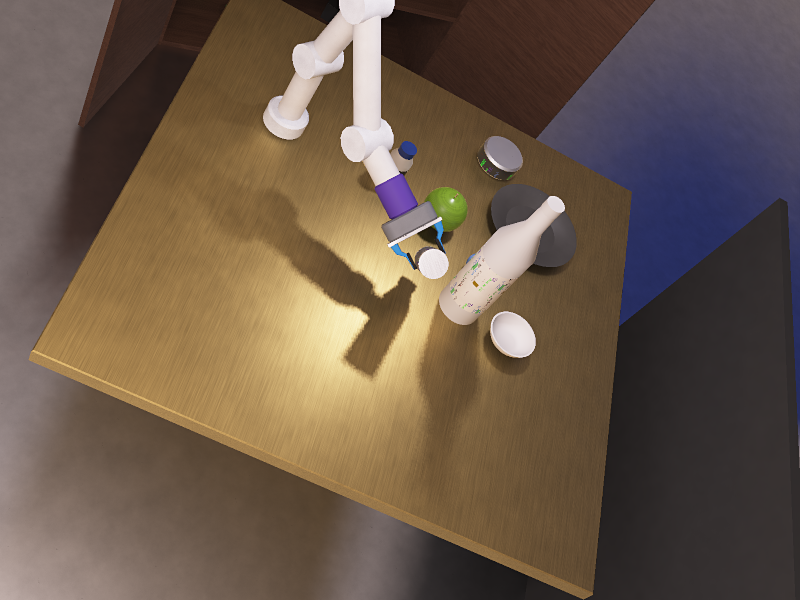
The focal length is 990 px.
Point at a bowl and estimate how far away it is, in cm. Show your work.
Location: (512, 335)
Edges: (490, 335), (533, 335)
Size in the image = 533 - 490 = 43 px
True size ≈ 7.6 cm
Distance from the camera = focal length · true size / size in the image = 990 · 7.6 / 43 = 175.0 cm
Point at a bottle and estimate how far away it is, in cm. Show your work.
Location: (431, 262)
Edges: (419, 250), (443, 274)
Size in the image = √((443 - 419)² + (274 - 250)²) = 34 px
True size ≈ 5.2 cm
Distance from the camera = focal length · true size / size in the image = 990 · 5.2 / 34 = 151.4 cm
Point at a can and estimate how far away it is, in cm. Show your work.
Location: (500, 158)
Edges: (484, 142), (515, 173)
Size in the image = √((515 - 484)² + (173 - 142)²) = 44 px
True size ≈ 8.3 cm
Distance from the camera = focal length · true size / size in the image = 990 · 8.3 / 44 = 186.8 cm
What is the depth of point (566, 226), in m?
1.88
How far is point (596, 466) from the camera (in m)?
1.63
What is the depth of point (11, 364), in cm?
198.1
